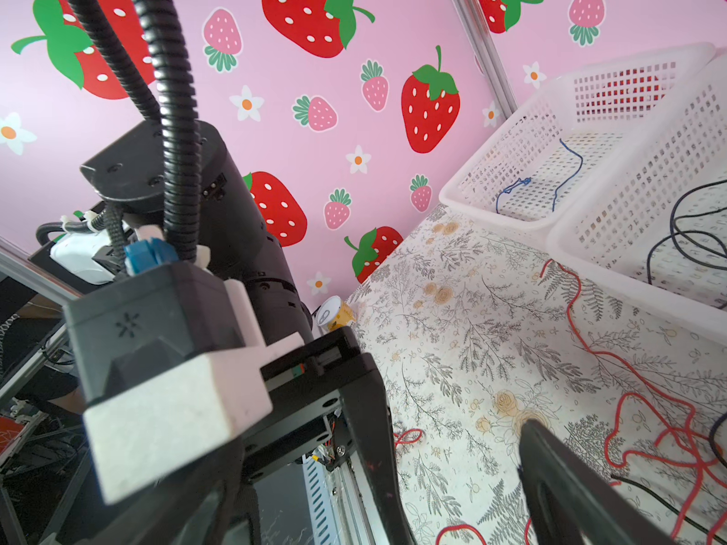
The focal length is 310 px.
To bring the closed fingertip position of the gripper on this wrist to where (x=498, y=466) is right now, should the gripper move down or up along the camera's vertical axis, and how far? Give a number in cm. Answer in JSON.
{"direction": "down", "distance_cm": 15.8}

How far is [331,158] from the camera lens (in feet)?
2.372

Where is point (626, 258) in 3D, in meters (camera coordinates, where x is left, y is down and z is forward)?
(-0.342, -0.017, 0.374)

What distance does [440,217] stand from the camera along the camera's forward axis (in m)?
0.733

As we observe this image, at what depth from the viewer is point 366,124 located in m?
0.720

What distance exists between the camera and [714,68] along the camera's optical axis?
348 millimetres

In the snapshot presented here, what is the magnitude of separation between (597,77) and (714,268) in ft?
1.268

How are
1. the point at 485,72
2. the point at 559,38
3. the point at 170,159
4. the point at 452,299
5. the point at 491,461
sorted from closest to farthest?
the point at 170,159, the point at 491,461, the point at 452,299, the point at 559,38, the point at 485,72

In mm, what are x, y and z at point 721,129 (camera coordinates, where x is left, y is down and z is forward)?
(-466, -173, 365)

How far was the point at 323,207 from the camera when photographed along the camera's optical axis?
0.757 m

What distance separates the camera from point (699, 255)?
1.073 ft

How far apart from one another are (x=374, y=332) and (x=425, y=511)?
312 millimetres

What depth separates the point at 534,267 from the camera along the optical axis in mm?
472

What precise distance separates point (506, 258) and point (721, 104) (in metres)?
0.315

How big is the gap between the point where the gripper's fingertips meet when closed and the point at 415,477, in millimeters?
369

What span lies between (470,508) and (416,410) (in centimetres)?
13.7

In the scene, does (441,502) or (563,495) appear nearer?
(563,495)

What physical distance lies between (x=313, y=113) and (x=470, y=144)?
43.1 centimetres

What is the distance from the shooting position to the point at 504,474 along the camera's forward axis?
0.335 meters

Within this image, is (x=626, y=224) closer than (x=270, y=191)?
Yes

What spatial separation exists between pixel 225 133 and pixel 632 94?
75.3 centimetres

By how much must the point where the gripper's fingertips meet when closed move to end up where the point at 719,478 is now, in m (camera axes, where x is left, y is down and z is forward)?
(-0.284, 0.107, 0.138)

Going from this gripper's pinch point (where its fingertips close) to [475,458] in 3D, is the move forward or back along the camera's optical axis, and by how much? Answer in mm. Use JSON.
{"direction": "forward", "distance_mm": 269}

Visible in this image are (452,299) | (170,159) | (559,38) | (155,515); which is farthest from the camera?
(559,38)

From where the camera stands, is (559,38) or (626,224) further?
(559,38)

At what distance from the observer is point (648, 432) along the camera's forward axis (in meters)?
0.277

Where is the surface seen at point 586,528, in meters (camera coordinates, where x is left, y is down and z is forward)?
(-0.049, 0.052, 0.065)
